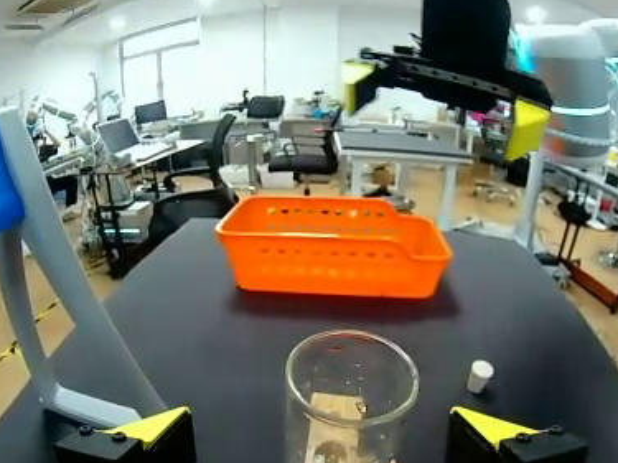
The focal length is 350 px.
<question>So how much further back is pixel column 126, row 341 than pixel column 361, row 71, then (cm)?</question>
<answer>The gap is 14.5 centimetres.</answer>
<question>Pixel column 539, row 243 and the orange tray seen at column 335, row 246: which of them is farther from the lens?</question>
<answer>Pixel column 539, row 243, by depth.</answer>
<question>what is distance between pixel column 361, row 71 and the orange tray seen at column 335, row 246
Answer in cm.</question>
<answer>I'd say 22.9 centimetres.</answer>
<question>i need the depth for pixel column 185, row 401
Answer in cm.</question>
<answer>Somewhere near 27.9 centimetres.</answer>
